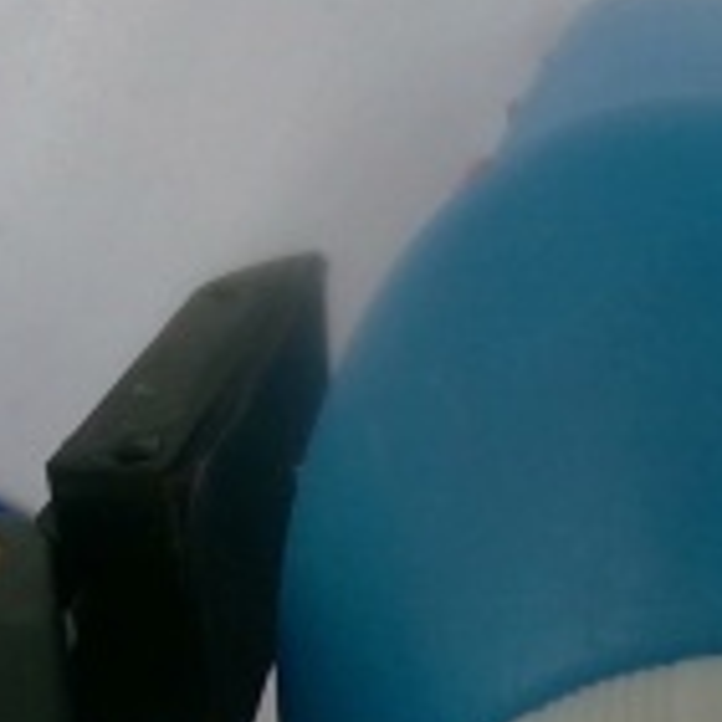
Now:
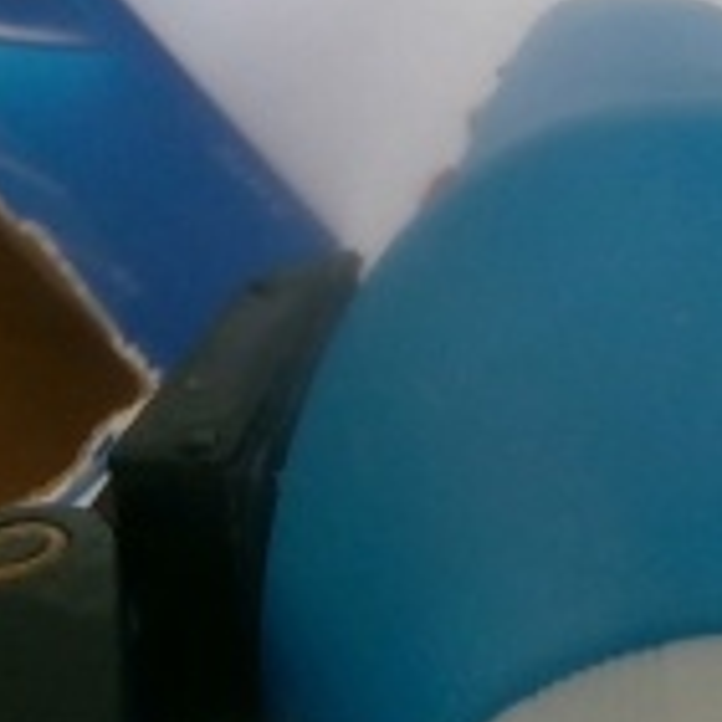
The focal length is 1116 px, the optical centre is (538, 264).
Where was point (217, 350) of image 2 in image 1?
on the gripper
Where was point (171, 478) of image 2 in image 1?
on the gripper
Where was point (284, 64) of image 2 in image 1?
out of view
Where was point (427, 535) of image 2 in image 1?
on the gripper
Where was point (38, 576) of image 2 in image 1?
on the gripper
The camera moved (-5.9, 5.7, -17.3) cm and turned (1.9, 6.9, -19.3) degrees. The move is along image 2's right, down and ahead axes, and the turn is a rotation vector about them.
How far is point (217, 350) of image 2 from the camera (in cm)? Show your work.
Match in image 1: it moves with the camera, so can't triangulate
Depth ≈ 9.0 cm
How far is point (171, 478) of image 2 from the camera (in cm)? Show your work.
Match in image 1: it moves with the camera, so can't triangulate
Depth ≈ 7.5 cm
